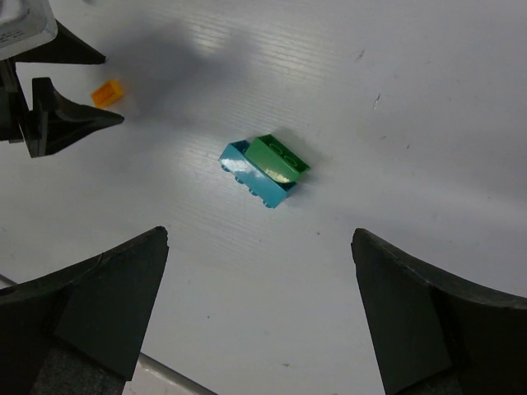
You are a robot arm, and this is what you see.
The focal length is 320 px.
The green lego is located 118 mm from the end effector's fingertips.
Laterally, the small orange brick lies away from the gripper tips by 157 mm left.
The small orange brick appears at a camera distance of 324 mm.
